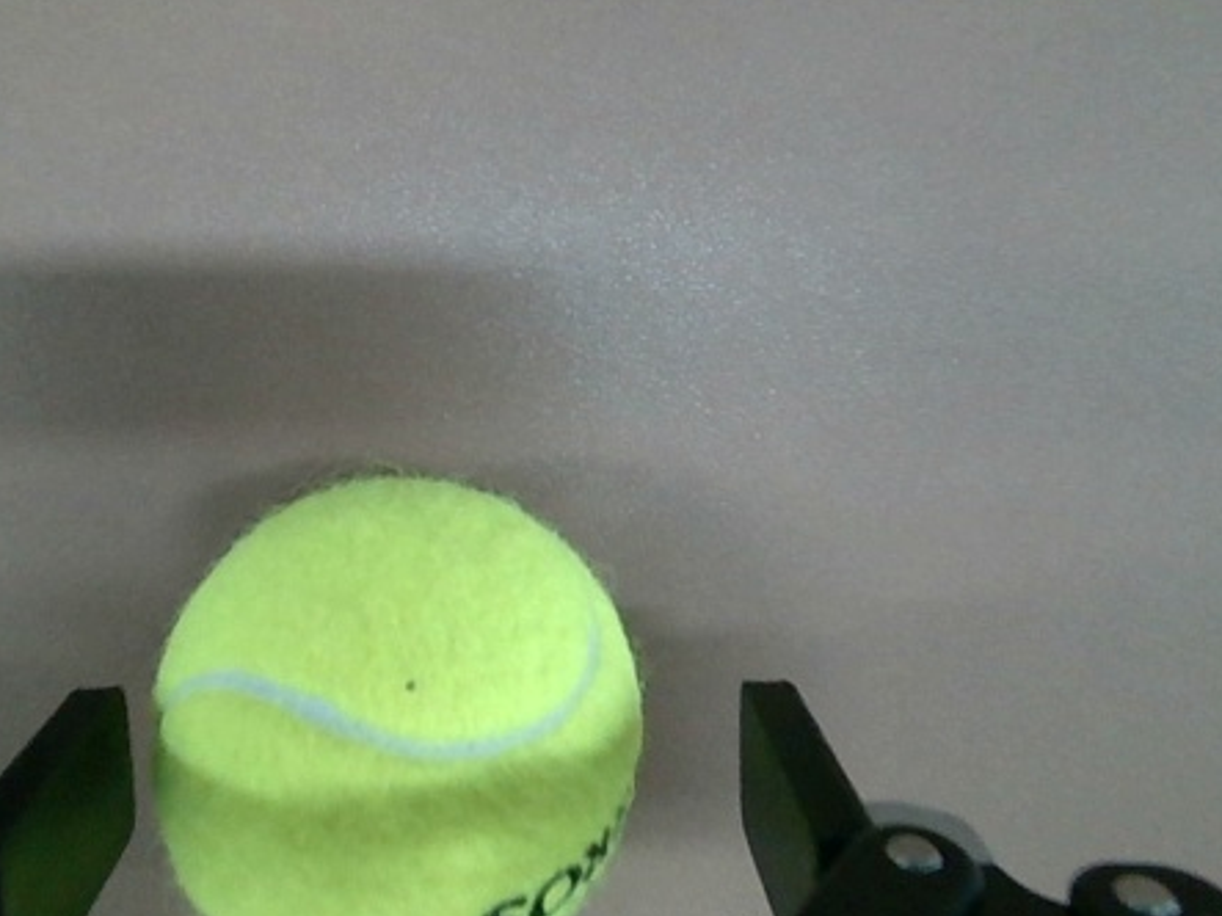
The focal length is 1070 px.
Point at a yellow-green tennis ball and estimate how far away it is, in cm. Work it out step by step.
Position in the image: (398, 688)
Opposite edges: (161, 727), (641, 727)
Apparent size = 641 - 161 = 480 px
Real size: about 5.6 cm
Distance from the camera = focal length * real size / apparent size = 1070 * 5.6 / 480 = 12.5 cm
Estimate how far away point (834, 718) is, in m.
0.178
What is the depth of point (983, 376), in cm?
18.0
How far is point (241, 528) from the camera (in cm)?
17.0
